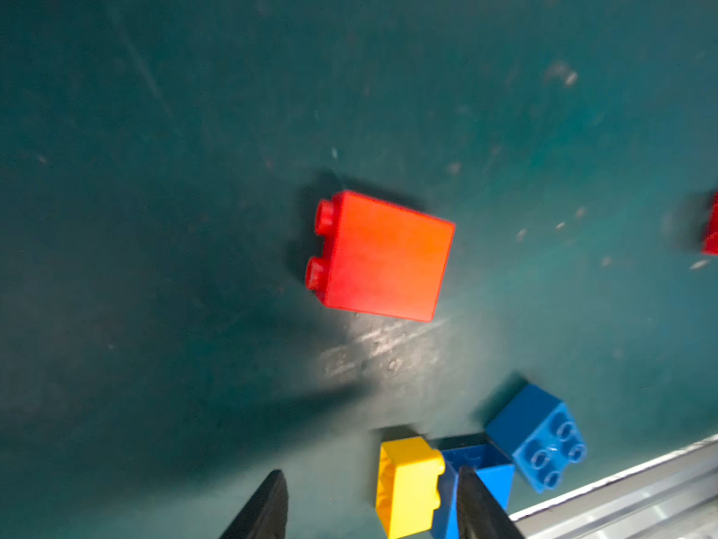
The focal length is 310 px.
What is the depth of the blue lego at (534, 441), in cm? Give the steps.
Actual span ≈ 3.1 cm
Edges: (514, 460), (568, 412)
Apparent span = √((568 - 514)² + (460 - 412)²) = 72 px
Depth = focal length × actual span / apparent span = 310 × 3.1 / 72 = 13.3 cm
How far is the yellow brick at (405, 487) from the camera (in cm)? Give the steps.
Actual span ≈ 2.4 cm
Edges: (377, 485), (436, 491)
Apparent span = √((436 - 377)² + (491 - 485)²) = 59 px
Depth = focal length × actual span / apparent span = 310 × 2.4 / 59 = 12.6 cm
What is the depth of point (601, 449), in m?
0.18
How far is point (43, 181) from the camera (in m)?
0.08
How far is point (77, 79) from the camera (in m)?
0.07
